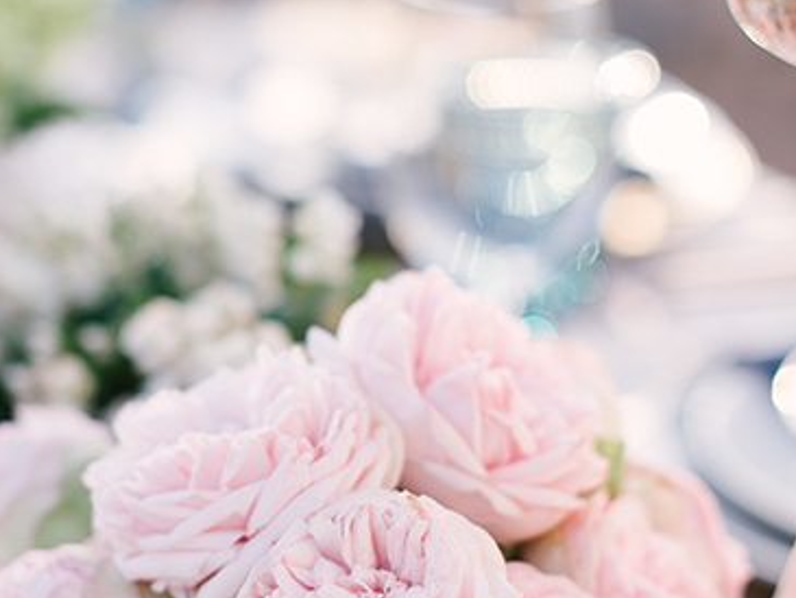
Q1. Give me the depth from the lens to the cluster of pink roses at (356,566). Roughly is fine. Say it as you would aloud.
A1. fifty-seven centimetres

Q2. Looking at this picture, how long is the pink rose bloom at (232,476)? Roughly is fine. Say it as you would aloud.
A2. eight centimetres

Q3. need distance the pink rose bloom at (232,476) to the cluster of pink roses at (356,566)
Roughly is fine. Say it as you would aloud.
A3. five centimetres

